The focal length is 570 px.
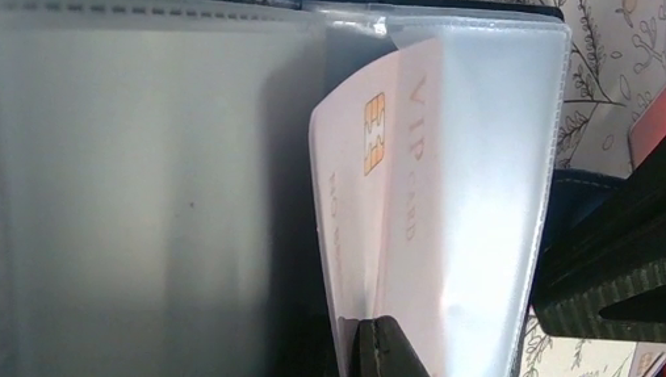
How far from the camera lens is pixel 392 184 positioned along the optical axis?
0.333 ft

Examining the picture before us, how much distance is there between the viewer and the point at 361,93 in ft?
0.283

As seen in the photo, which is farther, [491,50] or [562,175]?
[562,175]

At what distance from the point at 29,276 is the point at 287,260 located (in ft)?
0.131

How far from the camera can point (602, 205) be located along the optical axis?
146 mm

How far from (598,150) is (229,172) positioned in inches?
4.99

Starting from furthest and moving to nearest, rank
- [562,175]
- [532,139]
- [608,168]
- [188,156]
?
1. [608,168]
2. [562,175]
3. [532,139]
4. [188,156]

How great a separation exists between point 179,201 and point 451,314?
0.252ft

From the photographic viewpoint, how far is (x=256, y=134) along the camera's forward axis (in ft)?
0.276

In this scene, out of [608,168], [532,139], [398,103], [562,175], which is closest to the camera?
[398,103]

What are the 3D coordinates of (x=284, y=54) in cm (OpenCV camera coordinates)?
(-0.7, -2.0, 8.5)

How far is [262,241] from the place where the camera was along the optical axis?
91 millimetres

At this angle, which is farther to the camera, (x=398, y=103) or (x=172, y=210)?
(x=398, y=103)

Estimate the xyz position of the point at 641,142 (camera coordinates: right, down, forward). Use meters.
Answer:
(0.101, -0.015, 0.183)

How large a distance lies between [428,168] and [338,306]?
3.6 cm

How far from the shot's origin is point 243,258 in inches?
3.48

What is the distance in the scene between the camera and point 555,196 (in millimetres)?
150

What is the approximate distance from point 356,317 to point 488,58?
0.057m

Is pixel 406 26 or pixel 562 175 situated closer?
pixel 406 26

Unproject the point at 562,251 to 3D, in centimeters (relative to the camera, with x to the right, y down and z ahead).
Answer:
(6.0, 1.6, 14.8)

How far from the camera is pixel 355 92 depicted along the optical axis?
8.5 centimetres

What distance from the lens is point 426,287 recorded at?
0.395 ft
